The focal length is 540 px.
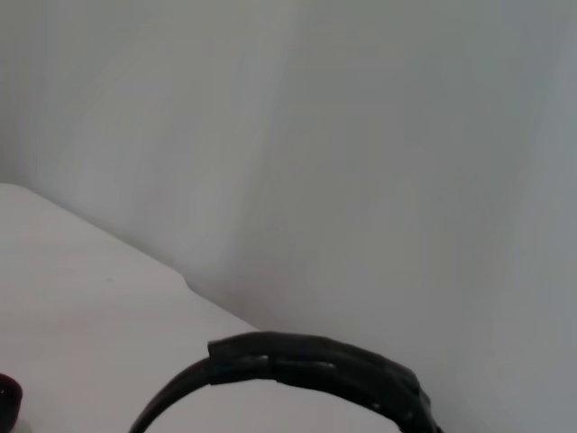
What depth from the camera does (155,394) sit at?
39.4cm

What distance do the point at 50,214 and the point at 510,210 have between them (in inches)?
24.31

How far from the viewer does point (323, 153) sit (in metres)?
0.56

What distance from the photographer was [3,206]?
76.2cm

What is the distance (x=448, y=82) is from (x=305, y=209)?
0.19 meters

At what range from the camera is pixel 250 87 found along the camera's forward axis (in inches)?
24.34

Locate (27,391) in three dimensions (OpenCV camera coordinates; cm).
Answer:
(-17.5, 11.4, 36.1)

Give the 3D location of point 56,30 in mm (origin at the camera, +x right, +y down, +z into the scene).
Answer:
(-360, -284, 833)

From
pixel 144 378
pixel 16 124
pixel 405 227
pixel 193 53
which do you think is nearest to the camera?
pixel 144 378

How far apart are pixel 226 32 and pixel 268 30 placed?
0.201 feet

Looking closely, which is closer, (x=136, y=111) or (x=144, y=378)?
(x=144, y=378)

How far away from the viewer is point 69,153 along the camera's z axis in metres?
0.83

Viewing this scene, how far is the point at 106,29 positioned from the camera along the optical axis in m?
0.76

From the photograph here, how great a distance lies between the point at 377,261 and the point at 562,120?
200 mm

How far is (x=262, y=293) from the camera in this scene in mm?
608

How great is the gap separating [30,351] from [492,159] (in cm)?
39.4

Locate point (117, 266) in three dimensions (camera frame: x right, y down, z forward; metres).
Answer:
(-0.206, 0.057, 0.640)

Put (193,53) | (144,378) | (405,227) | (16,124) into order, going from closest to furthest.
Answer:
(144,378) < (405,227) < (193,53) < (16,124)

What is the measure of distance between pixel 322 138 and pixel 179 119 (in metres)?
0.22

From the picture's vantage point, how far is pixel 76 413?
0.35m

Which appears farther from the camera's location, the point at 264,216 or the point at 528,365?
the point at 264,216

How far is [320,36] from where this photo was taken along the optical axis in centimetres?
56.2
